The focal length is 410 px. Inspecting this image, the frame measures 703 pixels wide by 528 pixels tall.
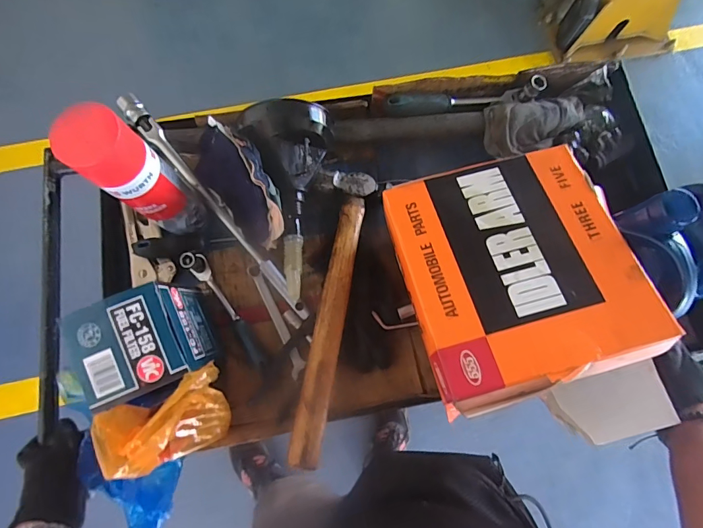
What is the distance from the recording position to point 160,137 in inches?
22.49

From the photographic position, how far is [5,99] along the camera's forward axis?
1595 mm

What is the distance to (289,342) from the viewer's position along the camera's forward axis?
21.68 inches

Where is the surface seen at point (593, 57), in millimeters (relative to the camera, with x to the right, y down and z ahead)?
(985, -841, 1650)

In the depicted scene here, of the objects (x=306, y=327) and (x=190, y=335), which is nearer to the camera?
(x=190, y=335)

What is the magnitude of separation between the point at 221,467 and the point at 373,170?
1.122m

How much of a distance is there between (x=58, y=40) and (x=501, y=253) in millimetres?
2011

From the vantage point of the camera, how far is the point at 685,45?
5.653 ft

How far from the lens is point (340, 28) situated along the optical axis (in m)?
1.583

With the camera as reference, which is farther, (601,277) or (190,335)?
(190,335)

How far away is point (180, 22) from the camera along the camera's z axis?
1.670 metres

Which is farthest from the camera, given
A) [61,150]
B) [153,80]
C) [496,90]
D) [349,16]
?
[153,80]

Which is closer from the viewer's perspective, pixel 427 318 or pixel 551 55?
pixel 427 318

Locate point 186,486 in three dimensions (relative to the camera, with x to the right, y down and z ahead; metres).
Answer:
(-0.503, 0.679, 1.241)

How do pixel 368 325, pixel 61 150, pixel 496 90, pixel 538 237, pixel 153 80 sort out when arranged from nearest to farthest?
pixel 61 150, pixel 538 237, pixel 368 325, pixel 496 90, pixel 153 80

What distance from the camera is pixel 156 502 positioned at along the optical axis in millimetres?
465

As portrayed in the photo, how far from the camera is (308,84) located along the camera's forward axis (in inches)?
67.81

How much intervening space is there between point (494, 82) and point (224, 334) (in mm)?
552

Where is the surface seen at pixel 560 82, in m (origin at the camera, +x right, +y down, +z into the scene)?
(0.336, -0.290, 0.650)

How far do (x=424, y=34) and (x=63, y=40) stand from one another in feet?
4.731

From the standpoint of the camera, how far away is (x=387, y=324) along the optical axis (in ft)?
1.794

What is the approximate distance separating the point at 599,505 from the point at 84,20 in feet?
8.209

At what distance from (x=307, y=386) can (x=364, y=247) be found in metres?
0.205
